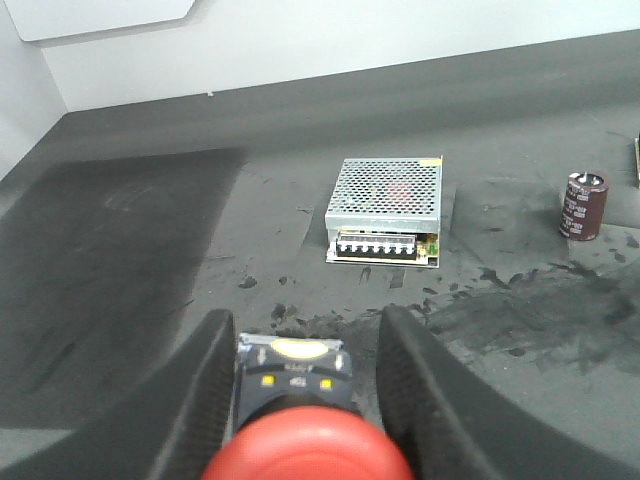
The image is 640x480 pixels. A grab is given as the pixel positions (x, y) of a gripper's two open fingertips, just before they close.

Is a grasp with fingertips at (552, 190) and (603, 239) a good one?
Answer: Yes

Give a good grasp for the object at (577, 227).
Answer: [[548, 206], [617, 217]]

